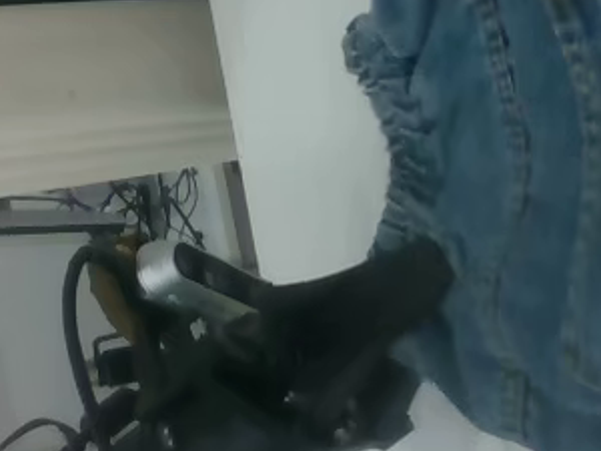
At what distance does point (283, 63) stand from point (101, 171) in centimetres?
24.6

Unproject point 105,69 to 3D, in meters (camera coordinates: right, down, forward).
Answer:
(-0.147, -0.118, 0.936)

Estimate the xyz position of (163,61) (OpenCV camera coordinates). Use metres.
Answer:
(-0.105, -0.126, 0.950)

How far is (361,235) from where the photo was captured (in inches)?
26.72

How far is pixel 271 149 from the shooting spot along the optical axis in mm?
839

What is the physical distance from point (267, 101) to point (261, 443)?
0.426 meters

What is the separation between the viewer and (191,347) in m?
0.442

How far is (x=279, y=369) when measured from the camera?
0.437 m

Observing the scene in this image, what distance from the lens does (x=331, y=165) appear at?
0.711m

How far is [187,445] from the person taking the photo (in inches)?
17.11

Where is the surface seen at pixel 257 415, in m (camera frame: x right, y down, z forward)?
(-0.015, 0.068, 0.432)

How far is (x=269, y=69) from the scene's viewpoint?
0.807 m

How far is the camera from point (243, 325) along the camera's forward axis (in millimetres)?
437

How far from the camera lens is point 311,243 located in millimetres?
779
